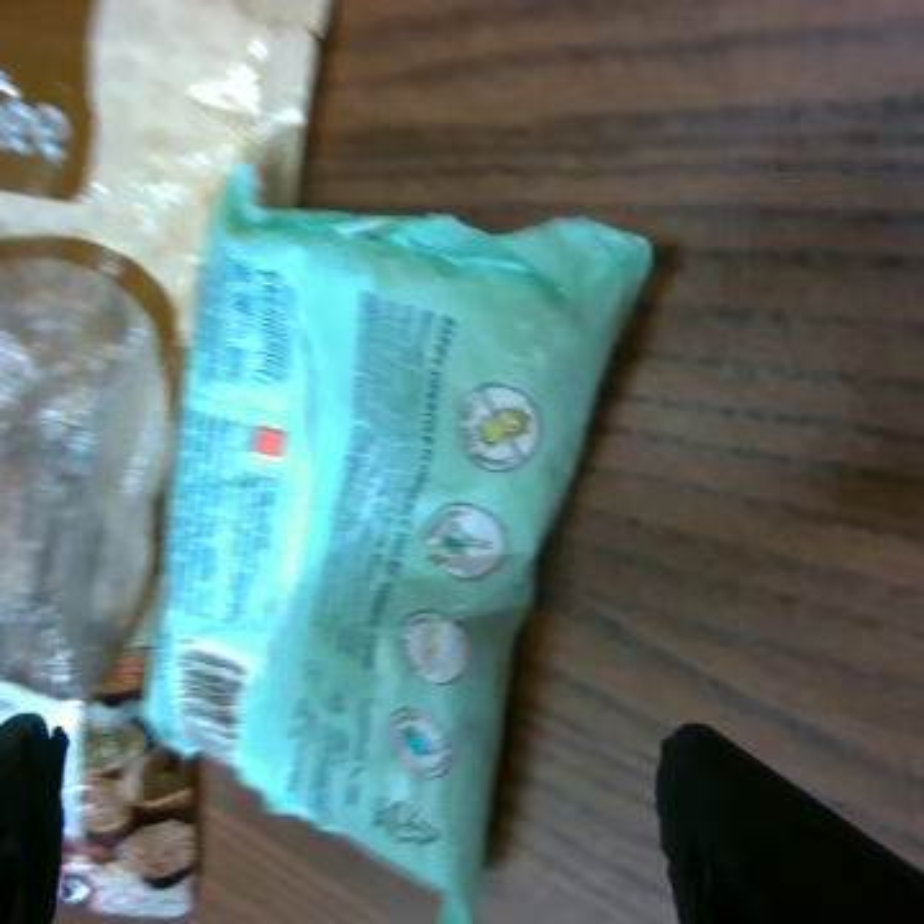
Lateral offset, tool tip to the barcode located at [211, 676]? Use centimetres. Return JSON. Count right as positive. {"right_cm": -3}
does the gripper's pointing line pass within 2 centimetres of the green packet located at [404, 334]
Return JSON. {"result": false}
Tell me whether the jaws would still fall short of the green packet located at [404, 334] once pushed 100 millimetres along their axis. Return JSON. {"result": false}
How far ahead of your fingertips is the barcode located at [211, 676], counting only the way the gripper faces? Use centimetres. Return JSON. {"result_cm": 6}
